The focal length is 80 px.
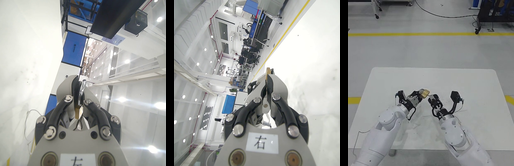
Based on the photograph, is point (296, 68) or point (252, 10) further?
point (252, 10)

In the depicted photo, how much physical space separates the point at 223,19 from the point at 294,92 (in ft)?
22.556

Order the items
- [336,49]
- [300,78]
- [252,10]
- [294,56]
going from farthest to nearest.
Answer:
[252,10] → [294,56] → [300,78] → [336,49]

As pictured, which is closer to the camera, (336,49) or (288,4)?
(336,49)

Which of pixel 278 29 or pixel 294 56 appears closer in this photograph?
pixel 294 56

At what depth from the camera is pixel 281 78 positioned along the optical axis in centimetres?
40.8

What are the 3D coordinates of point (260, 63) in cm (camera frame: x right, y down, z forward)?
(19.2, -102.5, 383.7)

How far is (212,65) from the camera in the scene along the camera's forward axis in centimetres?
620.0

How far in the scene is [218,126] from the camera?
220.93 inches

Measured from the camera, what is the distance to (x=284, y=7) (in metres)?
2.182

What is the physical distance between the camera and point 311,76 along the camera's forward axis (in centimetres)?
23.2

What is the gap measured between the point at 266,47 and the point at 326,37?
356.1 cm

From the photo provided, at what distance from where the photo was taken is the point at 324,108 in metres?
0.184

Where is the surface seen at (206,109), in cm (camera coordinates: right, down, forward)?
(-375.9, 195.8, 582.9)

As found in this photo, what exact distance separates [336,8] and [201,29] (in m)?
5.619

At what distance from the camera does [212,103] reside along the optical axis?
19.768 feet

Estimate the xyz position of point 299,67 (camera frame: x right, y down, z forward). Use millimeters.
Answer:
(174, -66, 290)

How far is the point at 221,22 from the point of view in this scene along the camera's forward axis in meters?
5.056

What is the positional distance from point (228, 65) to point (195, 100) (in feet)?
11.451

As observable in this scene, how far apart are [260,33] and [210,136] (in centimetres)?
721.2

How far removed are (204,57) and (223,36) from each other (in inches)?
92.79

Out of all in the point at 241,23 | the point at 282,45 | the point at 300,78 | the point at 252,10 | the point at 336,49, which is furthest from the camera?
the point at 252,10

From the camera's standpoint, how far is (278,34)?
236.7 centimetres
